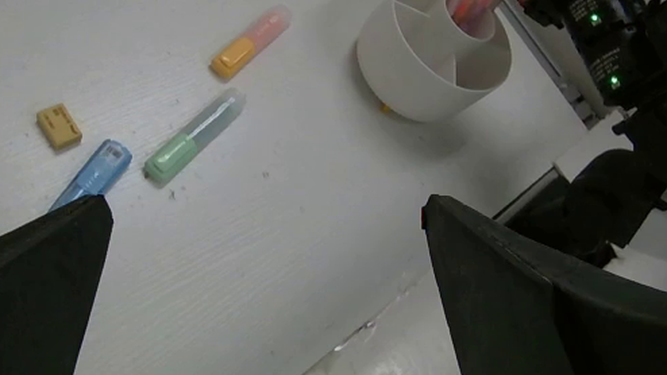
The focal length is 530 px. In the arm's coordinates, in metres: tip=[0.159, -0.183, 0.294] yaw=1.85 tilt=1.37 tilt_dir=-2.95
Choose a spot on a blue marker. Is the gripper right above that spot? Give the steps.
Blue marker: pixel (108, 163)
Where the gripper would land: (130, 333)
Offset right in the picture ~ -0.034 m
Offset up in the picture ~ 0.125 m
Picture right, in the arm's axes = (cos(yaw), sin(yaw)) = (cos(1.85), sin(1.85)) = (-0.276, 0.961)
Picture up, in the arm's axes = (-sin(yaw), cos(yaw)) = (-0.961, -0.276)
Move = offset right * picture right + offset up * picture up = -0.034 * (-0.276, 0.961) + 0.125 * (-0.961, -0.276) = (-0.111, -0.067) m
Goal = tip + move = (0.159, -0.183) + (-0.111, -0.067) = (0.048, -0.250) m
Length of the move = sqrt((-0.111)**2 + (-0.067)**2) = 0.130 m
Lined up (within 0.02 m)? 0.130 >= 0.02, so no
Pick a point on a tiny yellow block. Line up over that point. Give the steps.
Tiny yellow block: pixel (57, 123)
Where the gripper would land: (130, 333)
Offset right in the picture ~ -0.077 m
Offset up in the picture ~ 0.153 m
Picture right, in the arm's axes = (cos(yaw), sin(yaw)) = (cos(1.85), sin(1.85)) = (-0.276, 0.961)
Picture up, in the arm's axes = (-sin(yaw), cos(yaw)) = (-0.961, -0.276)
Move = offset right * picture right + offset up * picture up = -0.077 * (-0.276, 0.961) + 0.153 * (-0.961, -0.276) = (-0.126, -0.116) m
Goal = tip + move = (0.159, -0.183) + (-0.126, -0.116) = (0.033, -0.299) m
Length of the move = sqrt((-0.126)**2 + (-0.116)**2) = 0.171 m
Lined up before moving (within 0.02 m)? 0.171 >= 0.02, so no
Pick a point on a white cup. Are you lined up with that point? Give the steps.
White cup: pixel (428, 69)
Where the gripper would land: (130, 333)
Offset right in the picture ~ 0.234 m
Offset up in the picture ~ 0.236 m
Picture right, in the arm's axes = (cos(yaw), sin(yaw)) = (cos(1.85), sin(1.85)) = (-0.276, 0.961)
Picture up, in the arm's axes = (-sin(yaw), cos(yaw)) = (-0.961, -0.276)
Move = offset right * picture right + offset up * picture up = 0.234 * (-0.276, 0.961) + 0.236 * (-0.961, -0.276) = (-0.291, 0.160) m
Goal = tip + move = (0.159, -0.183) + (-0.291, 0.160) = (-0.132, -0.023) m
Length of the move = sqrt((-0.291)**2 + 0.160**2) = 0.332 m
Lined up (within 0.02 m)? 0.332 >= 0.02, so no
